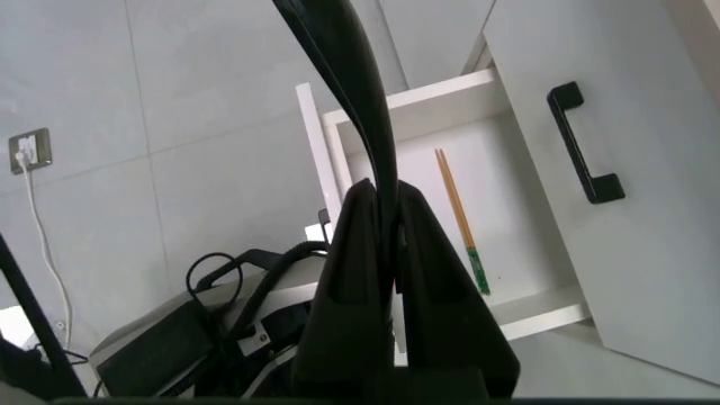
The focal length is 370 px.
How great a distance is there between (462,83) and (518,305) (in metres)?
0.31

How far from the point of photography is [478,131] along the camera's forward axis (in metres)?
0.58

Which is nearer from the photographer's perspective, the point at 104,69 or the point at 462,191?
the point at 462,191

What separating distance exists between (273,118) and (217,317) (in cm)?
58.0

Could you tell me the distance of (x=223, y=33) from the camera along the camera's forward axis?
1.11 metres

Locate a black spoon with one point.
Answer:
(350, 78)

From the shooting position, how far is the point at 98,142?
1116mm

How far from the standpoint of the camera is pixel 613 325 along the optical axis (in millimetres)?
337

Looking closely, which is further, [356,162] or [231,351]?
[231,351]

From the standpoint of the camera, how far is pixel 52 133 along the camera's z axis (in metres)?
1.14

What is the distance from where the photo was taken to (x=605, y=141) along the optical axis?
282 millimetres

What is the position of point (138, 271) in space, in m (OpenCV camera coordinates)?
(-0.618, 0.194, 1.033)

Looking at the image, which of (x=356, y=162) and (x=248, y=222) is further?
(x=248, y=222)

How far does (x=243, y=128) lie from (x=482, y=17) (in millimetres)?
790

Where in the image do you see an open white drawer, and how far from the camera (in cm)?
(315, 146), 42.9 cm

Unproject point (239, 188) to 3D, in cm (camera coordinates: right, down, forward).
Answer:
(-32.9, -4.3, 102.6)

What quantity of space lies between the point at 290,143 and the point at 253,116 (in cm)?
14.4

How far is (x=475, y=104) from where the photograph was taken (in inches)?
20.38

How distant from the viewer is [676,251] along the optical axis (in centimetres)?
24.4
